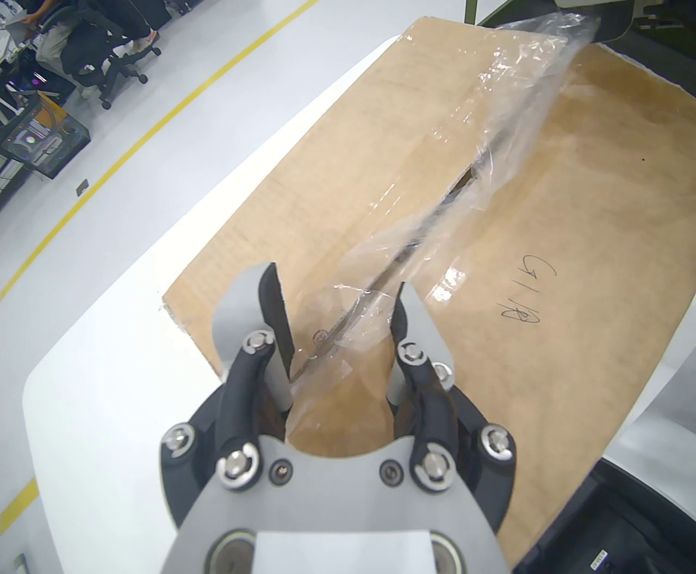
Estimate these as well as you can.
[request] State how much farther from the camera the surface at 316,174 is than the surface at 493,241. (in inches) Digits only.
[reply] 1.7
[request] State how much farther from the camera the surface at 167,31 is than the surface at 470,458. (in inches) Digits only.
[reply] 83.6
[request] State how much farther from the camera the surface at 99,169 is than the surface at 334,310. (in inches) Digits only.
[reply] 61.2
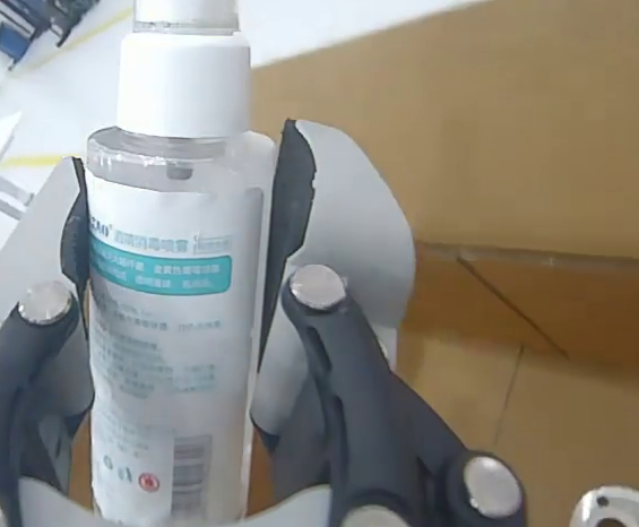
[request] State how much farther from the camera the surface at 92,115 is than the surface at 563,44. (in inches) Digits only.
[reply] 116.3
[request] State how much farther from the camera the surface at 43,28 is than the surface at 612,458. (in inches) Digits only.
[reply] 193.5
